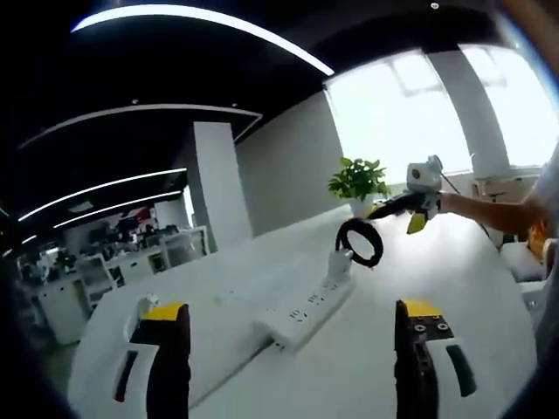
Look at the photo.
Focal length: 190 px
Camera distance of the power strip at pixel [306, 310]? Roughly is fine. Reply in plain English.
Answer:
Along the camera's viewing axis, the power strip at pixel [306, 310] is 10 inches out.
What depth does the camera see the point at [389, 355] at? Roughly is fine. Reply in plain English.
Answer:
From the lens, the point at [389, 355] is about 6 inches away.
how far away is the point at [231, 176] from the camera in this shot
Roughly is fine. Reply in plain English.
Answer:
The point at [231, 176] lies at roughly 140 inches from the camera.
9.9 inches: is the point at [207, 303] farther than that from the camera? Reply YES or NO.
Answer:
YES
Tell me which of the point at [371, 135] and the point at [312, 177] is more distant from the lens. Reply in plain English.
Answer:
Between the point at [371, 135] and the point at [312, 177], the one lying at greater depth is the point at [312, 177].
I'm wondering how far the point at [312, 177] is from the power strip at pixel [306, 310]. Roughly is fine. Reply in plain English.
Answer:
A straight line from the power strip at pixel [306, 310] to the point at [312, 177] would be 113 inches long.
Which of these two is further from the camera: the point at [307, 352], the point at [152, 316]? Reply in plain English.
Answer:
Between the point at [152, 316] and the point at [307, 352], the one that lies farther from the camera is the point at [307, 352].
